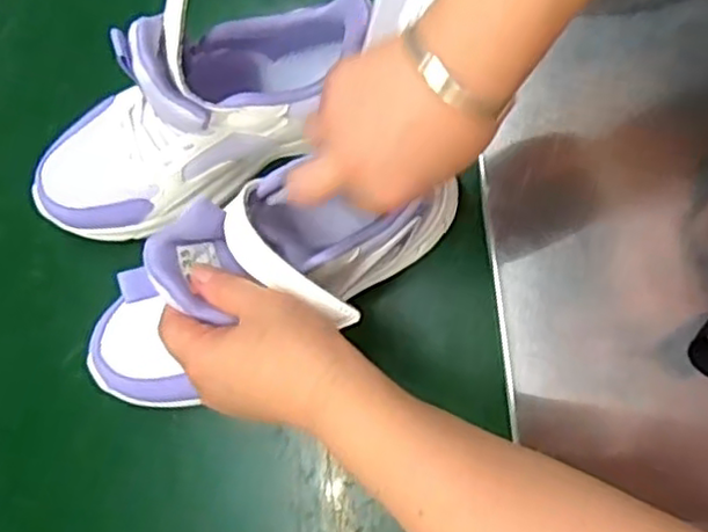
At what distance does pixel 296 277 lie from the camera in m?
0.381

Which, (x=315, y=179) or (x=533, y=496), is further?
(x=315, y=179)

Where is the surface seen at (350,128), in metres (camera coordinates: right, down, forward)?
(-0.001, -0.059, 0.318)

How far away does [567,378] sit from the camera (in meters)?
0.566

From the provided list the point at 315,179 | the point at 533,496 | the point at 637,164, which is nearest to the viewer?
the point at 533,496

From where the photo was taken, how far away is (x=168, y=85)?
392 millimetres

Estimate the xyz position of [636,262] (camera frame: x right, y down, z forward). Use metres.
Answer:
(0.248, -0.003, 0.635)

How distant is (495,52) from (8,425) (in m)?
0.399

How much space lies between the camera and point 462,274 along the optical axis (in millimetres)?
502

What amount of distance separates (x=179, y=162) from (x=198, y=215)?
0.218 feet

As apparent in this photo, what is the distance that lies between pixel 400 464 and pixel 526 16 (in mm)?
190

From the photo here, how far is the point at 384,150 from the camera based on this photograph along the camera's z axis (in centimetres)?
31.6

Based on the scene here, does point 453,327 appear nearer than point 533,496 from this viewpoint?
No

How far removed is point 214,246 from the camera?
1.356 feet

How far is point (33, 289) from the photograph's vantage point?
20.90 inches

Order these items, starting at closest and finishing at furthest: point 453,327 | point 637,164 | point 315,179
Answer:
point 315,179 < point 453,327 < point 637,164

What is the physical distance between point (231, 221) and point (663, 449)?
369 millimetres

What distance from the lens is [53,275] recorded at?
1.731ft

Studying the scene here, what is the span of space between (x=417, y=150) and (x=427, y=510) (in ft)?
0.479

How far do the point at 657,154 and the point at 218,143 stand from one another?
0.429 metres

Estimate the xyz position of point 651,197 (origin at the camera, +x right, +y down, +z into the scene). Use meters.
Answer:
(0.280, -0.064, 0.676)

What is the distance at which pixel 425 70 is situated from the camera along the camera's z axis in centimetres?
30.5
